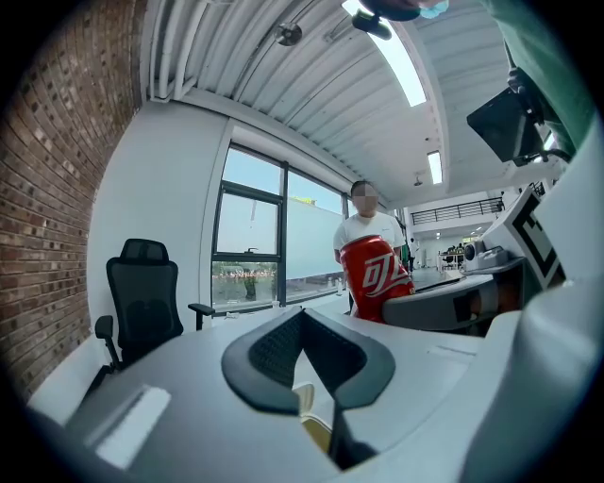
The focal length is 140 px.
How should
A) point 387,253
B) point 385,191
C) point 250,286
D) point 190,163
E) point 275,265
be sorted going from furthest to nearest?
point 385,191 > point 275,265 > point 250,286 > point 190,163 > point 387,253

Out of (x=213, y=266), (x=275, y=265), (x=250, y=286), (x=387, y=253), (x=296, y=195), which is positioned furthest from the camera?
(x=296, y=195)

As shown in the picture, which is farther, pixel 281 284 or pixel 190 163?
pixel 281 284

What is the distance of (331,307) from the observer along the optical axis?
2.048 m

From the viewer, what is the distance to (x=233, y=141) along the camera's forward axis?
1.593 metres

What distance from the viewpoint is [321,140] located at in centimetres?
198.3

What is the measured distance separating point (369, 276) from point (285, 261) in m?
1.816

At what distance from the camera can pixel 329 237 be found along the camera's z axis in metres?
2.643

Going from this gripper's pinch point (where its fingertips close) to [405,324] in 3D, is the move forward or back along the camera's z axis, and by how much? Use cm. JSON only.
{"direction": "back", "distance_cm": 1.9}

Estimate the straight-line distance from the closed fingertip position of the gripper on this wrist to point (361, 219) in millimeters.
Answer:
1057

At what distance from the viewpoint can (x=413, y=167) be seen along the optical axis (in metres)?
2.338

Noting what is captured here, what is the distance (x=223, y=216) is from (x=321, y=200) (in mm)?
1773

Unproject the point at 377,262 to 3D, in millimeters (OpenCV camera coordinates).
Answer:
(75, 23, 128)

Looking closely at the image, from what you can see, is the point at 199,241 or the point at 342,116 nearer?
the point at 199,241

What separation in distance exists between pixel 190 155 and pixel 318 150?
6.001 feet

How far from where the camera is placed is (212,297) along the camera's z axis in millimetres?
1345

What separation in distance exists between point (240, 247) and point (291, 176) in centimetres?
140.8

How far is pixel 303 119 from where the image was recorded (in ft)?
5.275

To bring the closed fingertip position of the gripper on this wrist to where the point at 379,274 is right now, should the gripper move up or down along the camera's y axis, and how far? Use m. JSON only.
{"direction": "up", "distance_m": 0.020}

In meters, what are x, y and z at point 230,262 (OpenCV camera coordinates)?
(-0.790, 0.265, 1.515)

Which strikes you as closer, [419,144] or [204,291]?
[204,291]

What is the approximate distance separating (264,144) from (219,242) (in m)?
1.425

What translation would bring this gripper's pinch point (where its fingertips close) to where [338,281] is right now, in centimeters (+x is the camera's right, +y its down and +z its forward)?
(74.9, 78.7, 260.5)

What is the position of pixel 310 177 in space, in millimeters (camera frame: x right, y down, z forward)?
(195, -1127, 2469)

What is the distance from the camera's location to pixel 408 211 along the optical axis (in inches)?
253.69

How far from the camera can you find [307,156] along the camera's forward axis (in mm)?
2052

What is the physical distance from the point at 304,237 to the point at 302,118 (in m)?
1.738
